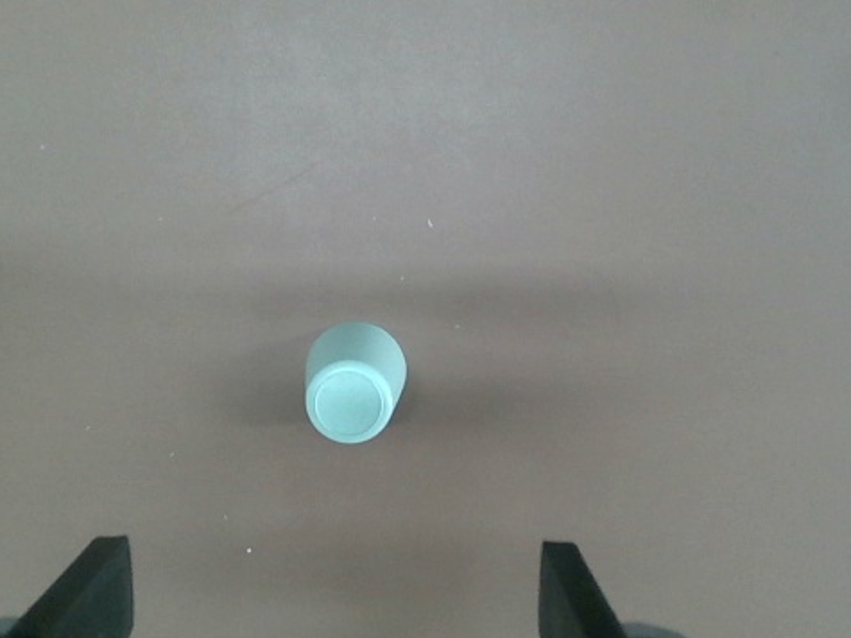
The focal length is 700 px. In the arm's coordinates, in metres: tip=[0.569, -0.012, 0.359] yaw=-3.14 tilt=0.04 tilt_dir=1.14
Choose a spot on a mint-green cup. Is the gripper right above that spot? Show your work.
Mint-green cup: at (355, 364)
Going straight down, the gripper lands at: (378, 312)
Error right in the image ~ -0.013 m
Error up in the image ~ -0.021 m
Image right, in the arm's axes = (cos(yaw), sin(yaw)) = (cos(-3.14), sin(-3.14)) = (-1.000, -0.002)
Image up, in the arm's axes = (-sin(yaw), cos(yaw)) = (0.002, -1.000)
Move = error right * image right + error up * image up = -0.013 * (-1.000, -0.002) + (-0.021) * (0.002, -1.000) = (0.013, 0.021) m
New position = tip + move = (0.569, -0.012) + (0.013, 0.021) = (0.582, 0.009) m
Distance to move = sqrt(0.013**2 + 0.021**2) = 0.025 m
Lined up (within 0.02 m)? 0.025 >= 0.02, so no
